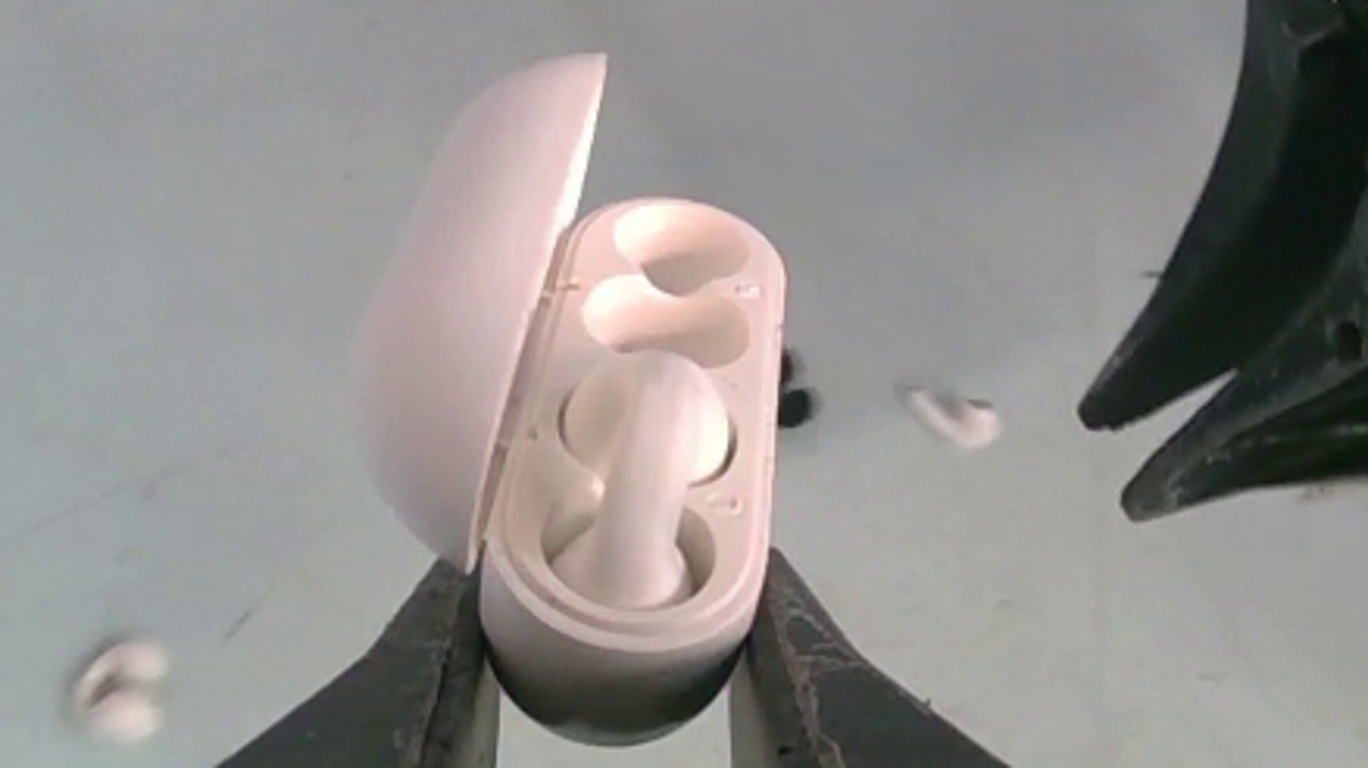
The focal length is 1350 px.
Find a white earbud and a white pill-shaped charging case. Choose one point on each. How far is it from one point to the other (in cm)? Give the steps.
White earbud: at (644, 423), depth ~ 11.8 cm
White pill-shaped charging case: at (560, 344), depth ~ 12.7 cm
Offset in the image plane ~ 1.1 cm
Depth offset = 12.7 - 11.8 = 0.9 cm
Distance = sqrt(offset in the image plane**2 + depth offset**2) = sqrt(1.1**2 + 0.9**2) = 1.4 cm
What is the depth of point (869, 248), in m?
0.49
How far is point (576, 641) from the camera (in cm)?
10.7
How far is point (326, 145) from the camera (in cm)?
45.4
